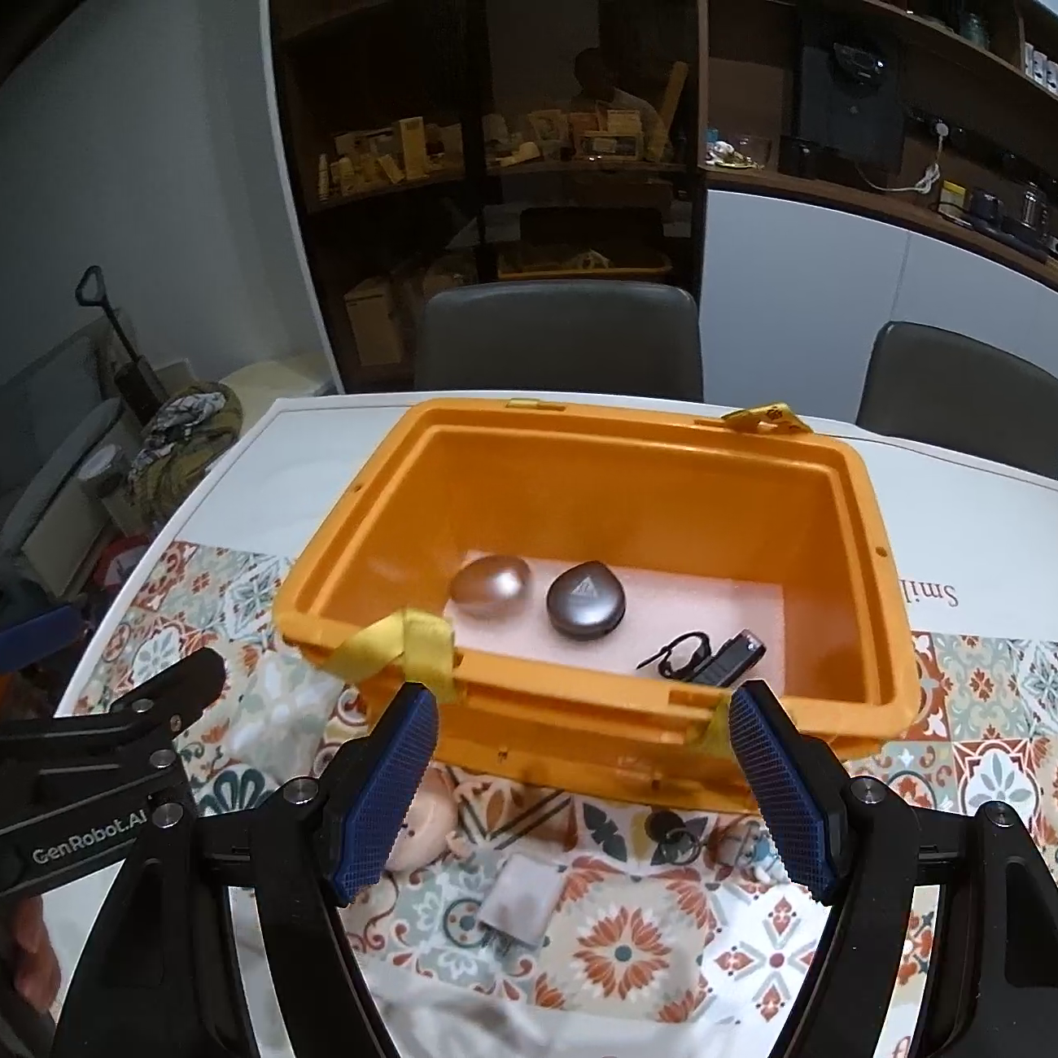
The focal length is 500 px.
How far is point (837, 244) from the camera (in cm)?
67.9
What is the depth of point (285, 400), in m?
0.648
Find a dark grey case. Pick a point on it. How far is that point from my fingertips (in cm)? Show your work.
Where the fingertips would meet: at (587, 699), depth ≈ 12.9 cm
Dark grey case: at (586, 601), depth ≈ 34.0 cm
Ahead = object depth − fingertip depth = 34.0 − 12.9 = 21.1 cm
Right of the fingertips ≈ 0.1 cm
Down from the fingertips ≈ -0.9 cm
Distance = √(ahead² + right² + down²) = √(21.1² + 0.1² + (-0.9)²) = 21.1 cm
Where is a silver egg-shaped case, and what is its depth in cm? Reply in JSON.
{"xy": [492, 584], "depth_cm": 35.1}
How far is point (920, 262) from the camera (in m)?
0.658
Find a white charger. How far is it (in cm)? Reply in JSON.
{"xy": [517, 900], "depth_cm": 22.6}
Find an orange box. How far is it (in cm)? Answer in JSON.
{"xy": [869, 522], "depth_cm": 23.4}
